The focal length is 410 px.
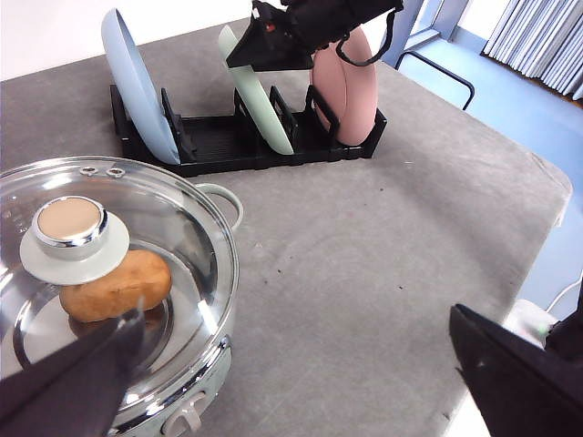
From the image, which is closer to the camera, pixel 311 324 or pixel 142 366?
pixel 142 366

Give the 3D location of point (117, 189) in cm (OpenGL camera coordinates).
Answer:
(-17.2, 2.6, -38.6)

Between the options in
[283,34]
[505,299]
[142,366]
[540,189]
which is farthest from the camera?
[540,189]

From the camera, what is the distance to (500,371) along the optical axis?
90 mm

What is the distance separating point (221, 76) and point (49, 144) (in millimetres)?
341

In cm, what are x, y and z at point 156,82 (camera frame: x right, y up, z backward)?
(-26.4, 24.4, -74.7)

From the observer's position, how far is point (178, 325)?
0.410 meters

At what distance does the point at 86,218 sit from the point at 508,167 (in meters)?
0.764

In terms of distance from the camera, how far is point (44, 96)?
2.141 ft

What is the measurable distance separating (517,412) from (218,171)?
57.9 cm

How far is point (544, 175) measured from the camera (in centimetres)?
81.9

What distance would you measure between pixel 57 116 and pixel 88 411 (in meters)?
0.670

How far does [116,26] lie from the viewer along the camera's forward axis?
0.467 metres

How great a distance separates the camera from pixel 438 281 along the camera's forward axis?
57.5 cm

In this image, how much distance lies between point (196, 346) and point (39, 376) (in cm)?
25.2

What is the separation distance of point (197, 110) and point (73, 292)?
17.22 inches

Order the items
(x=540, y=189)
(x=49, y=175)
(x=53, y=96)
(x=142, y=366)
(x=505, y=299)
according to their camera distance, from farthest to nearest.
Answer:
(x=540, y=189) > (x=53, y=96) > (x=505, y=299) > (x=49, y=175) > (x=142, y=366)

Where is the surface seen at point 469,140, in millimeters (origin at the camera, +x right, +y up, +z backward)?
(338, 158, -846)

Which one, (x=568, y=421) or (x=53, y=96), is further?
(x=53, y=96)

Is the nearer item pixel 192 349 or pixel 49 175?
pixel 192 349

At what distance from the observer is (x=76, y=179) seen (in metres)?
0.374

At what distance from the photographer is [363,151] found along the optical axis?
2.346 feet

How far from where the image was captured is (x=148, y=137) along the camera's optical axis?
20.00 inches
